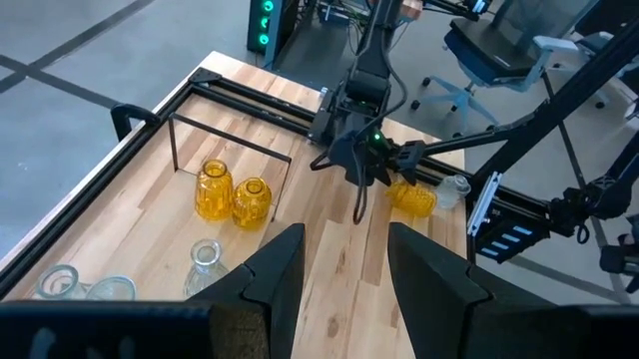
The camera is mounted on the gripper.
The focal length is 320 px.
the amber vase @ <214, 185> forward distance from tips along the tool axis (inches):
14
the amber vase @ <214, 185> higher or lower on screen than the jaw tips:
higher
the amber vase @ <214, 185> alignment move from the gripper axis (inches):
7 left, 5 down
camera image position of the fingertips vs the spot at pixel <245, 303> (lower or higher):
higher
